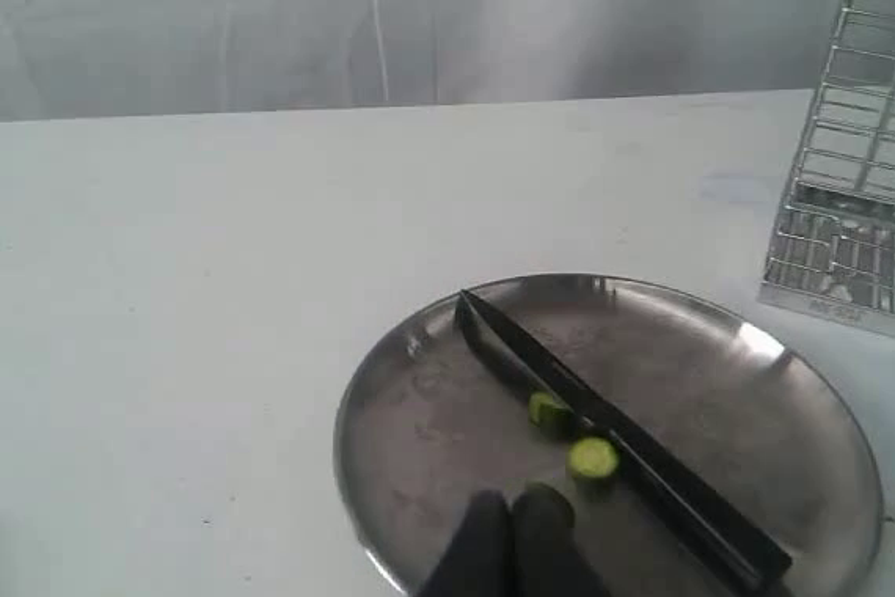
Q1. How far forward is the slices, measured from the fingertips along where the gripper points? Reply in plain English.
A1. Only counting the approach direction, the slices are forward of the fingertip plane by 223 mm.

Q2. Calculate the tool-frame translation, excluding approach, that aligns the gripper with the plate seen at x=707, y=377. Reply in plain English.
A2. The sideways and vertical offset from the gripper's axis to the plate seen at x=707, y=377 is 113 mm right and 97 mm down.

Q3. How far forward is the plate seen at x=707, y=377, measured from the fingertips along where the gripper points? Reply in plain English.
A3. Only counting the approach direction, the plate is forward of the fingertip plane by 294 mm.

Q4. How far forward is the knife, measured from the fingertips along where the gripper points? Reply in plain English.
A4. Only counting the approach direction, the knife is forward of the fingertip plane by 226 mm.

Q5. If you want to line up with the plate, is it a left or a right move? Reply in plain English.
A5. The side of the gripper that the plate is on is the right.

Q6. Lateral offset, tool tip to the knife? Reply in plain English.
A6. The left/right gap between the gripper fingers and the knife measures 59 mm right.

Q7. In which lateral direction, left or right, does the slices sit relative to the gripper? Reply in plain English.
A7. Relative to the gripper, the slices are on the right.

